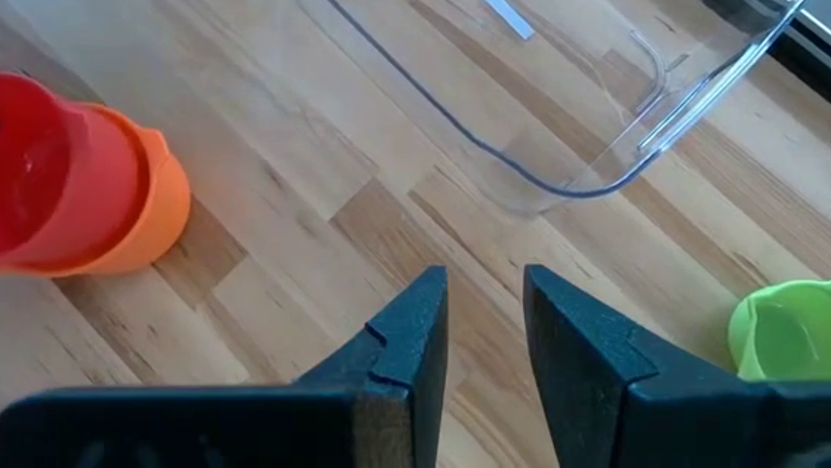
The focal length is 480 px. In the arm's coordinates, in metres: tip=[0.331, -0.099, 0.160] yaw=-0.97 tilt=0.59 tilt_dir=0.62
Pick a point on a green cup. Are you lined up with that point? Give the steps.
Green cup: at (802, 332)
Spot straight below the gripper: (467, 304)
Error right in the picture ≈ 0.193 m
Error up in the picture ≈ -0.016 m
Picture right, in the arm's axes = (cos(yaw), sin(yaw)) = (cos(-0.97), sin(-0.97)) = (0.565, -0.825)
Picture up, in the arm's axes = (-sin(yaw), cos(yaw)) = (0.825, 0.565)
Move = error right × picture right + error up × picture up = 0.193 × (0.565, -0.825) + (-0.016) × (0.825, 0.565) = (0.096, -0.168) m
New position = tip + move = (0.331, -0.099) + (0.096, -0.168) = (0.427, -0.267) m
Length of the move = √(0.096² + (-0.168)²) = 0.193 m
Lined up (within 0.02 m)? 0.193 ≥ 0.02, so no
